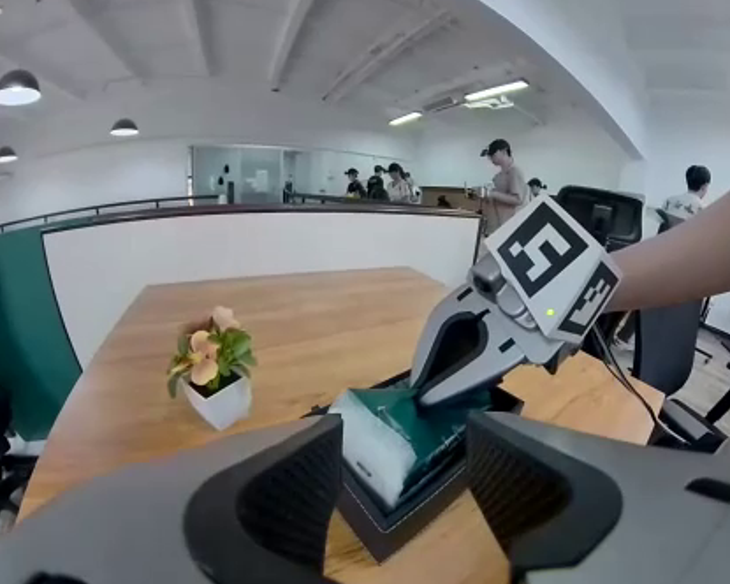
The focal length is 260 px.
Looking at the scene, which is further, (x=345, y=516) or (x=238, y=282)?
(x=238, y=282)

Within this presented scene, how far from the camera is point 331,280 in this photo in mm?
918

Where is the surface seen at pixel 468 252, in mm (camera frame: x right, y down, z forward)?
(550, -211, 1328)

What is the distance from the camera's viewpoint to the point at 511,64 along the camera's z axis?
8.711 feet

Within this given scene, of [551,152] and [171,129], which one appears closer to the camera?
[551,152]

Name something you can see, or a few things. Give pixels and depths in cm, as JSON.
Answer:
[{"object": "box", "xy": [412, 509], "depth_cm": 16.1}]

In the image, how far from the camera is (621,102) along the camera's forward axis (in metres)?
1.625

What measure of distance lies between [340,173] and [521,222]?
5935mm

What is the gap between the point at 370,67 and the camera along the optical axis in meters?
3.634

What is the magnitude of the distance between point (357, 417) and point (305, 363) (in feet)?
0.996

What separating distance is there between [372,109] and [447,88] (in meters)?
1.987

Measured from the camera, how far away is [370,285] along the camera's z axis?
885 millimetres

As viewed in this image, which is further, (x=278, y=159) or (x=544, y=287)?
(x=278, y=159)

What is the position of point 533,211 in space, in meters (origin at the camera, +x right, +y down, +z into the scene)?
(0.121, -0.058, 0.162)

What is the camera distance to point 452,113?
4.745 m

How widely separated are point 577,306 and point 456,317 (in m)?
0.105

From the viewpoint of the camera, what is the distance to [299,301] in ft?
2.406

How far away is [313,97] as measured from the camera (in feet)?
15.928
